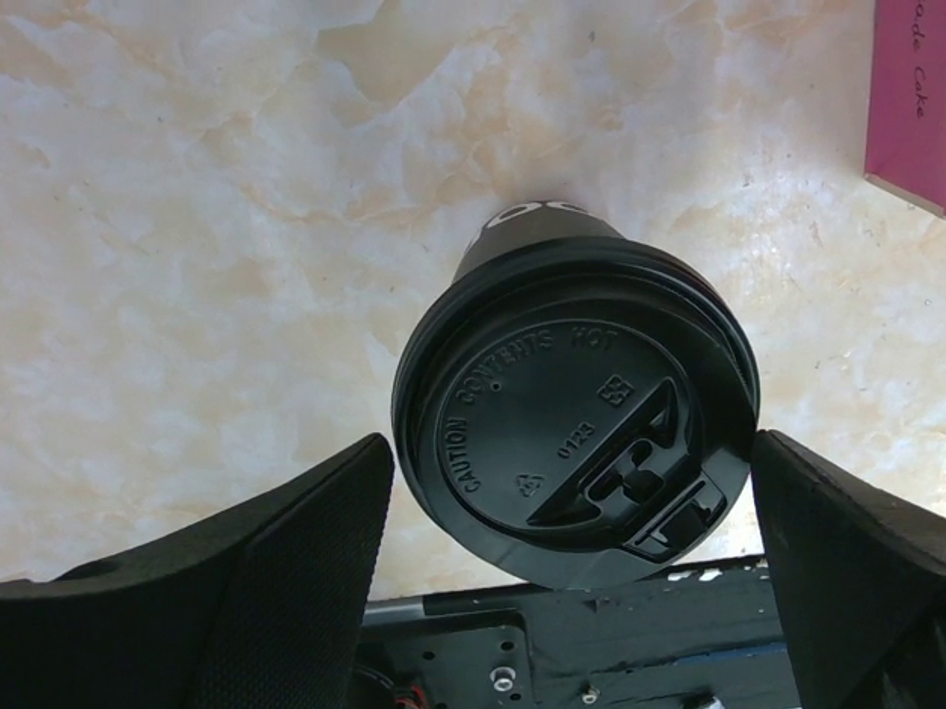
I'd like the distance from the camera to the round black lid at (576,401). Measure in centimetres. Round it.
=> 13 centimetres
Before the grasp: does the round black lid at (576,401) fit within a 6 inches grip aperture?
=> yes
